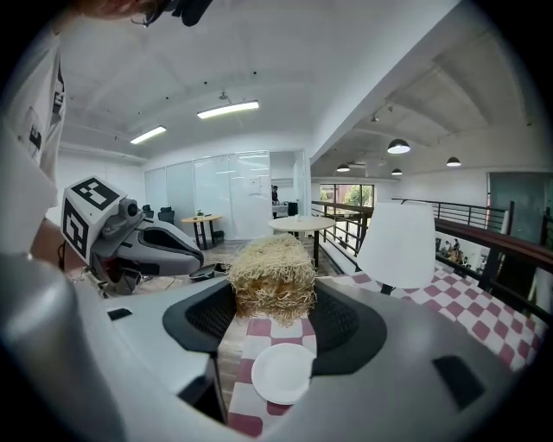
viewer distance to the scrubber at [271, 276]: 0.08 meters
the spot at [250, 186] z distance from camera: 3.41 meters
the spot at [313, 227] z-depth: 1.52 meters
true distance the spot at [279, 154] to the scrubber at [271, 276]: 3.68 meters
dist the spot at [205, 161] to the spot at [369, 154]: 6.42 meters
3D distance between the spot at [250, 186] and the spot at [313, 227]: 2.40 meters
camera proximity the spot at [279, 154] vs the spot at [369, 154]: The spot at [279, 154]
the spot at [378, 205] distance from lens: 0.28 meters
